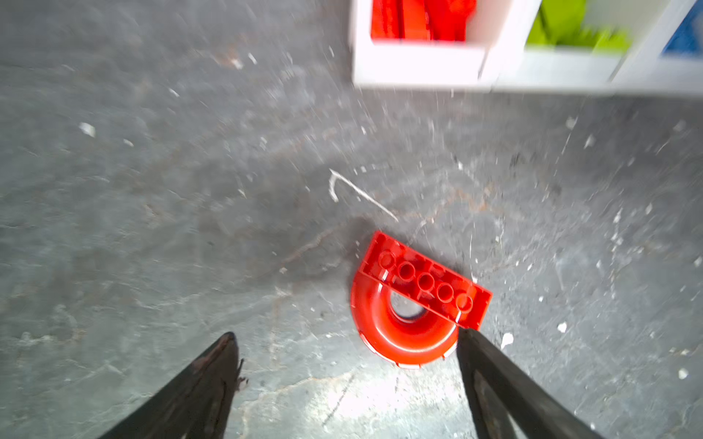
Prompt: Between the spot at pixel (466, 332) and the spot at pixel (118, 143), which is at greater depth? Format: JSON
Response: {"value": "spot at pixel (118, 143)"}

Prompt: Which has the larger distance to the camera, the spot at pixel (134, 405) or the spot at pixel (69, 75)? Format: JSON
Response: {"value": "spot at pixel (69, 75)"}

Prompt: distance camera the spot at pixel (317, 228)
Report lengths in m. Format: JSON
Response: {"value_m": 0.20}

